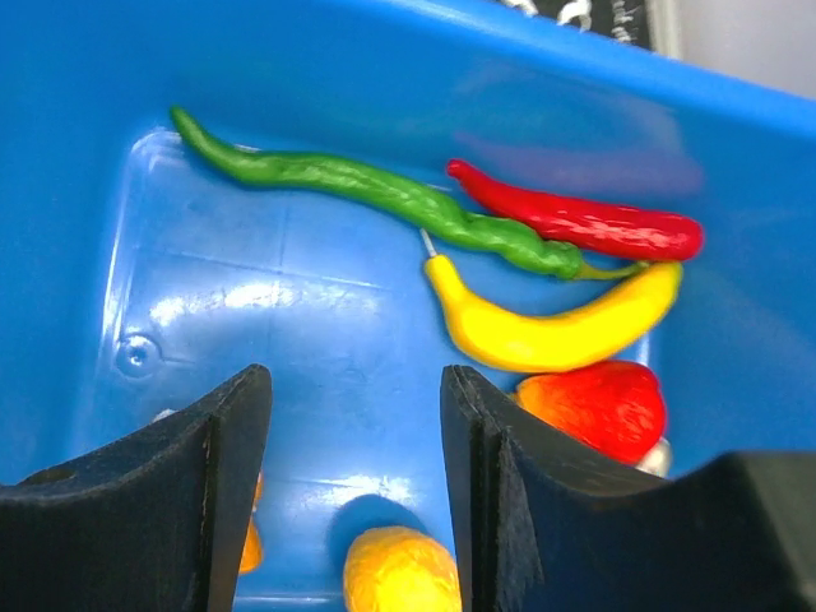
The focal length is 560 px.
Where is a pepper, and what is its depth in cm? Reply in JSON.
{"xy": [333, 175], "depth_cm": 29.3}
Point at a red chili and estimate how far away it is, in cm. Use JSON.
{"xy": [629, 232], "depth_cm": 31.6}
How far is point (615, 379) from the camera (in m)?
0.298
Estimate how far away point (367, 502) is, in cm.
30.4
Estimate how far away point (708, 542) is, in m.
0.038
